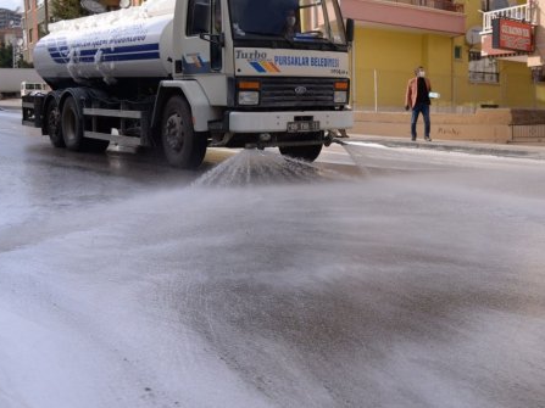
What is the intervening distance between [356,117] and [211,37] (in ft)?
49.3

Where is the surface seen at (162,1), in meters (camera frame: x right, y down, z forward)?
(-1.65, -3.04, 11.10)

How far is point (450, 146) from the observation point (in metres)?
17.7

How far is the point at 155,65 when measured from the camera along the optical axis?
11256 mm

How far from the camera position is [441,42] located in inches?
1173

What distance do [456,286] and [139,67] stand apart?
809cm

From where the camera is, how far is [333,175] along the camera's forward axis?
10854mm

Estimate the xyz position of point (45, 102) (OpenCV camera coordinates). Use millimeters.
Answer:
(-4781, -2134, 15668)

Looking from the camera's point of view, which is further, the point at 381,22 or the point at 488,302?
the point at 381,22

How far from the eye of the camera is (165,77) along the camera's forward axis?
1126cm

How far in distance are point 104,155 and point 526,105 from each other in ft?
78.3

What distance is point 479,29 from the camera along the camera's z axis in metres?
30.4

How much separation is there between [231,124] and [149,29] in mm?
2449

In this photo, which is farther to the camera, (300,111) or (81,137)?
(81,137)

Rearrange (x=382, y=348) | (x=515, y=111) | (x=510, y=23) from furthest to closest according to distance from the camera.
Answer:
(x=515, y=111)
(x=510, y=23)
(x=382, y=348)

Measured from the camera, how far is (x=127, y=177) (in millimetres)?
10773

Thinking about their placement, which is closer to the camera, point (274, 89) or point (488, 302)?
point (488, 302)

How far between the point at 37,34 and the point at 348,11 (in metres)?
55.8

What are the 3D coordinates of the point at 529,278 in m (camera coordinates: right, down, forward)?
(1.78, 0.52, 5.06)

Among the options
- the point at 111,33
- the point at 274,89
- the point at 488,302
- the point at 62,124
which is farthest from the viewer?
the point at 62,124

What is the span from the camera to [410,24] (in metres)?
27.8

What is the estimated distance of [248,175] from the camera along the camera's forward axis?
10779 millimetres

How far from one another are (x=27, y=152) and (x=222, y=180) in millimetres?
5748
